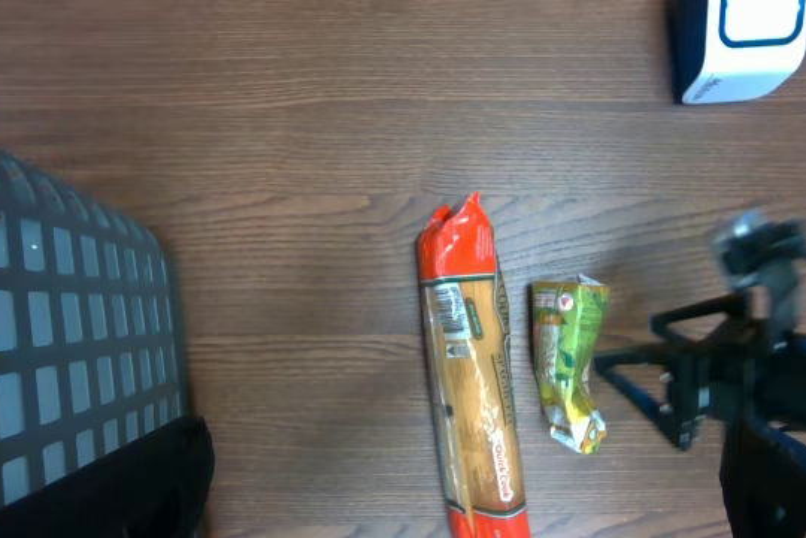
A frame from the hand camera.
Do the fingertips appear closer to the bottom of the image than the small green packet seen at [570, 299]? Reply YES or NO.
YES
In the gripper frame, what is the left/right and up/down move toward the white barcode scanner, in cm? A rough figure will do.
Right: 23 cm, up: 7 cm
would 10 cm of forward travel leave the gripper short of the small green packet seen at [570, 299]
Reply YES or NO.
YES
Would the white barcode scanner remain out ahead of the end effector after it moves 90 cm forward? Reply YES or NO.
NO
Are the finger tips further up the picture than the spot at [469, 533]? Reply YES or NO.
YES
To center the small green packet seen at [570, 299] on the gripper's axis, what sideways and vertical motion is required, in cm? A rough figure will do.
Right: 9 cm, down: 11 cm
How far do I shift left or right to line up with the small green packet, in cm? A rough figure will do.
Right: 9 cm
